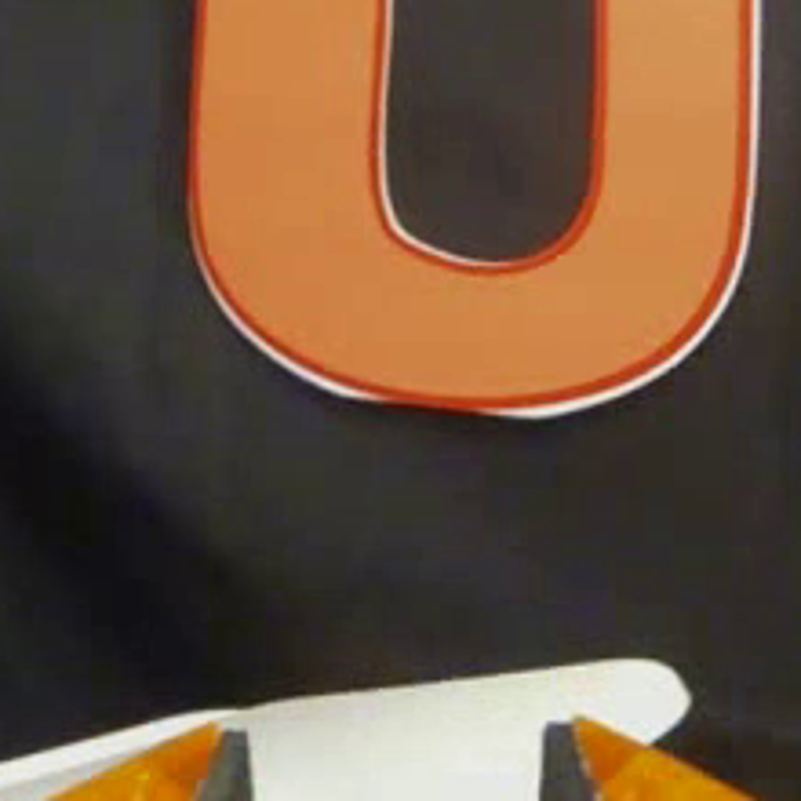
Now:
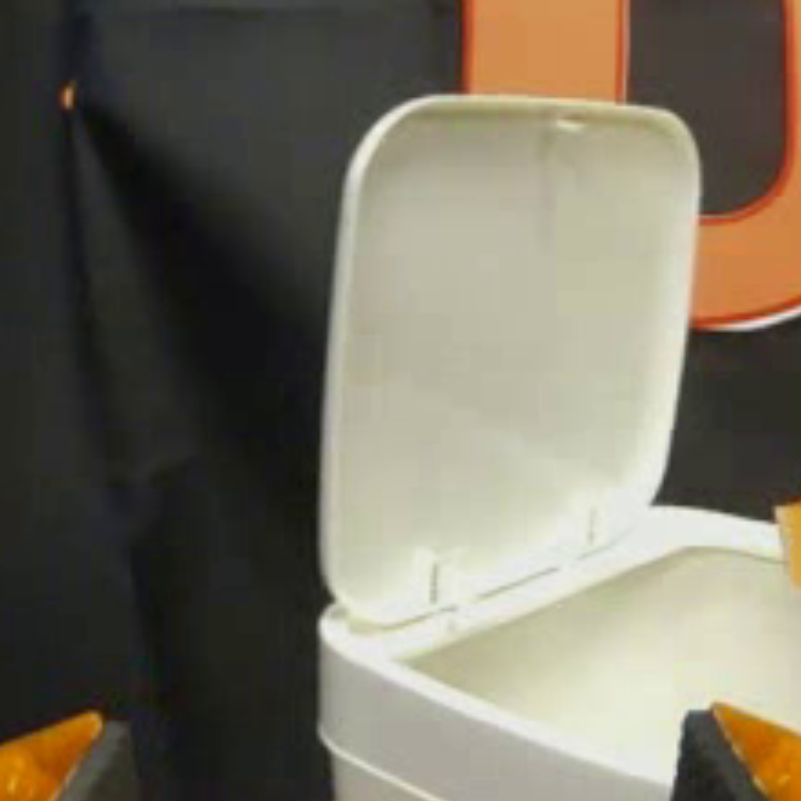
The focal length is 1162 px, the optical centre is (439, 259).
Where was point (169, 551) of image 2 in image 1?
out of view
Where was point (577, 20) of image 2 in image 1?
out of view
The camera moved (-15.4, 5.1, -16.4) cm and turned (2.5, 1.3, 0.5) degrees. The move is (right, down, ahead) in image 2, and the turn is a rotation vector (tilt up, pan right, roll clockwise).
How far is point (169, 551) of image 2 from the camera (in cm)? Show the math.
In image 1: out of view, so can't triangulate
Depth ≈ 81.7 cm
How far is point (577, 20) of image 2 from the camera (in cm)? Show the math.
In image 1: out of view, so can't triangulate
Depth ≈ 71.9 cm
